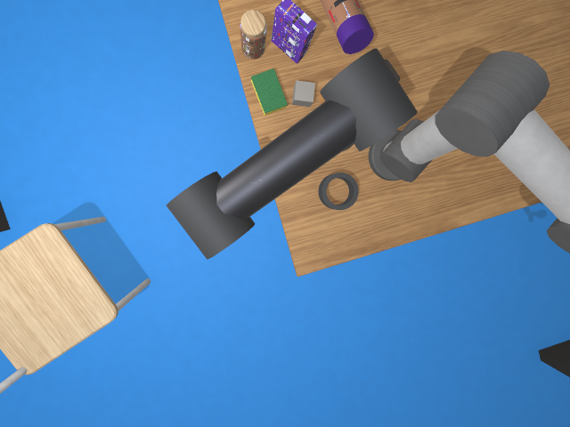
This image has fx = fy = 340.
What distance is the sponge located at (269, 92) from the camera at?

35.5 inches

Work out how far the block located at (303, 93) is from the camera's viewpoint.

35.1 inches

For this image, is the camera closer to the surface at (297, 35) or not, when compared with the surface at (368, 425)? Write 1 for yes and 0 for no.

1

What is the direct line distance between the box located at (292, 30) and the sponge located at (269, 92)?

6.4 inches

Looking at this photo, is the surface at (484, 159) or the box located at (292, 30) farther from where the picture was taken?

the surface at (484, 159)

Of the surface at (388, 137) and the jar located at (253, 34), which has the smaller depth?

the jar located at (253, 34)

